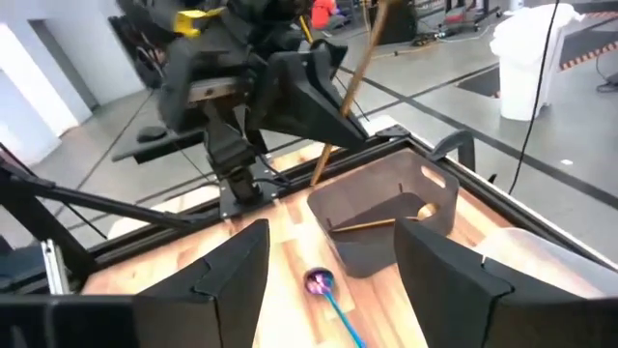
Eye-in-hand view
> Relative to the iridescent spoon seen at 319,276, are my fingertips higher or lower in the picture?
higher
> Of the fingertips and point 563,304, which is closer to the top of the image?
the fingertips
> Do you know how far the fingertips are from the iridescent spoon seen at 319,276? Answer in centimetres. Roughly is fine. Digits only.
38
